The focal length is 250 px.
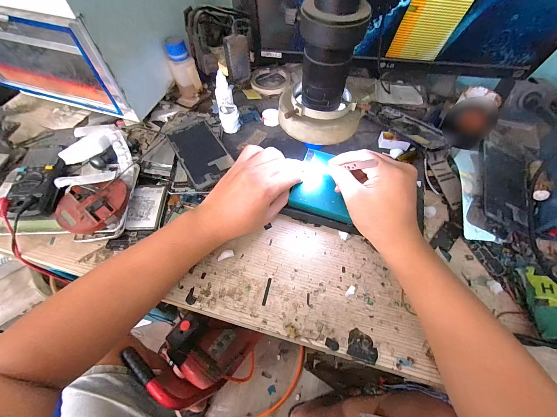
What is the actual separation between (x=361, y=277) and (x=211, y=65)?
1.528 feet

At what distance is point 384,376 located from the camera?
674 mm

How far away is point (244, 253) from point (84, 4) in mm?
390

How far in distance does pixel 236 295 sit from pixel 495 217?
0.363 meters

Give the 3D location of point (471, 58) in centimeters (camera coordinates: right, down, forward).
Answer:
(33.8, -26.4, 44.6)

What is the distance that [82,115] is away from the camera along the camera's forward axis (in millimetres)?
516

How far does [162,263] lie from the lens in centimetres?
29.7

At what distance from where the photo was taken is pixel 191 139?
42.6cm

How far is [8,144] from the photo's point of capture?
0.449 metres

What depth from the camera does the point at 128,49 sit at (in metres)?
0.412

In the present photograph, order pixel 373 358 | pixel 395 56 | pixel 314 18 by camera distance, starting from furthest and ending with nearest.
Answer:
pixel 395 56 > pixel 373 358 > pixel 314 18

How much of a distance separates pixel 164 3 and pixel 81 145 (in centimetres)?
29.0

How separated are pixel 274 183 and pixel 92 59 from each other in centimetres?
32.6

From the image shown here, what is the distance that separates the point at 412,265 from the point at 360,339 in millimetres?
111

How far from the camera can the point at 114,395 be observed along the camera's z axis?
45.7cm

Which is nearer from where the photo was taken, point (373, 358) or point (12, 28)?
point (373, 358)

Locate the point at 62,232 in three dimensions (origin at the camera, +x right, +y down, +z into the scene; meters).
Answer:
(-0.308, 0.035, 0.362)

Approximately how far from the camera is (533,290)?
12.02 inches

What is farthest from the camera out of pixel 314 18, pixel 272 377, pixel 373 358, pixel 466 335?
pixel 272 377

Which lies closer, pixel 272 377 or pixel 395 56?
pixel 395 56

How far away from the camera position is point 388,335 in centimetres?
30.6

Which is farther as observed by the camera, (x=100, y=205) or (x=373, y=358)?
(x=100, y=205)

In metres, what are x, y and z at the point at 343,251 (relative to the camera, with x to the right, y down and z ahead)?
(0.092, 0.062, 0.363)
